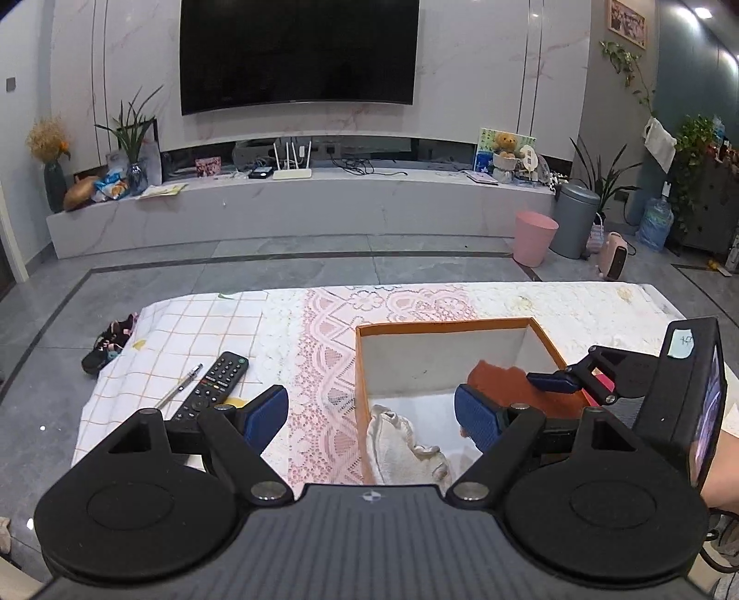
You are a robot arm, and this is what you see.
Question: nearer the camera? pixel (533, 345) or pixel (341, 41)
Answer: pixel (533, 345)

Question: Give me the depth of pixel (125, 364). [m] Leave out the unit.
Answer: 0.40

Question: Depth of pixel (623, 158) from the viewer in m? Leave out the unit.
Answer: 1.81

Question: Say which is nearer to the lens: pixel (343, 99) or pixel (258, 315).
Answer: pixel (258, 315)

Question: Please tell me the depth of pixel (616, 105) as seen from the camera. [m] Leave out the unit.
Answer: 1.57

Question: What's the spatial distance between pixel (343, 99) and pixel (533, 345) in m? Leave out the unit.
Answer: 1.53

